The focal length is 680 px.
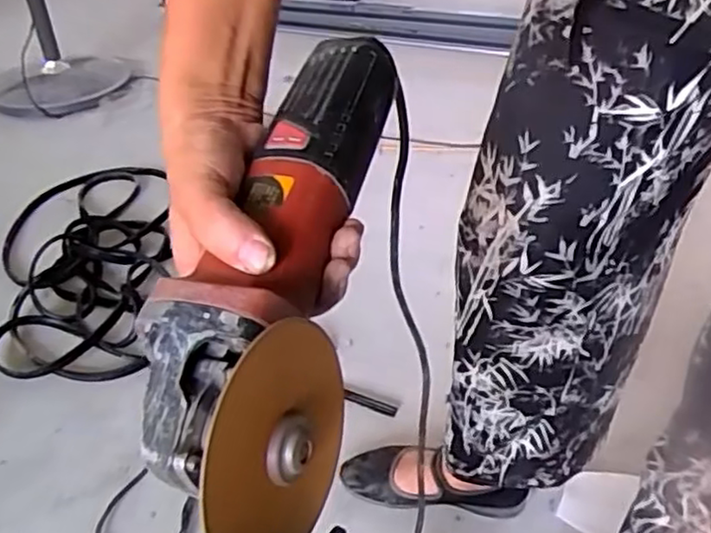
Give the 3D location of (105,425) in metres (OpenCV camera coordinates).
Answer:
(-0.404, 0.256, 1.093)

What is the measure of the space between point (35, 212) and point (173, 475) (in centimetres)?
151.0

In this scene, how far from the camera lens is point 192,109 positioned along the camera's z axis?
35.7 centimetres

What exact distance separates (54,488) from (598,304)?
815mm

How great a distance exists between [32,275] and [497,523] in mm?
969

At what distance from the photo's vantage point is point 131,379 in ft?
3.802

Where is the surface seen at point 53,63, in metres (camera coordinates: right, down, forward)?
(-0.929, -0.623, 2.103)

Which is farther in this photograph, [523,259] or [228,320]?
[523,259]

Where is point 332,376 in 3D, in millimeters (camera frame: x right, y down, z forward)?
(-10, 50, 310)

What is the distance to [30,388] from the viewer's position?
1.169m

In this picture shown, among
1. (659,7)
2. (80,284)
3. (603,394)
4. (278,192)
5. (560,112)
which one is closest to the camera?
(278,192)

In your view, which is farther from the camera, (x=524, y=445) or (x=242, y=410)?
(x=524, y=445)

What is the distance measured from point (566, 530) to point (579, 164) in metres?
0.607

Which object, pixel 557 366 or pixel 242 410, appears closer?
pixel 242 410

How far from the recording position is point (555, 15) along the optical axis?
1.598ft

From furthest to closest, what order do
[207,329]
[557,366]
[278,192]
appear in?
[557,366] > [278,192] > [207,329]

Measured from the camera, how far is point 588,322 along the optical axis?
2.174 feet

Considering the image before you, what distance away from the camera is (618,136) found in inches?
19.73

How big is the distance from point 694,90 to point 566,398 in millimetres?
380

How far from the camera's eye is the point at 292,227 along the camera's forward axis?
323mm

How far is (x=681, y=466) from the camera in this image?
1.642ft

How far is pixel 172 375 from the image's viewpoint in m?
0.276

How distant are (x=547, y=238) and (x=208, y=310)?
1.168 ft
